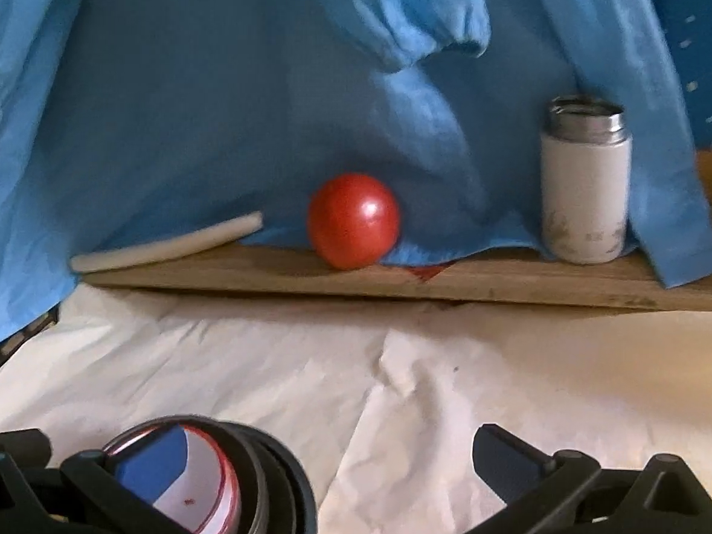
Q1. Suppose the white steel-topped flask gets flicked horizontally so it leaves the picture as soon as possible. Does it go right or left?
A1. right

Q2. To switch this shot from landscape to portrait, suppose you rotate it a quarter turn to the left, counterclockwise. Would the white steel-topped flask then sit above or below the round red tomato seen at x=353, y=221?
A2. above

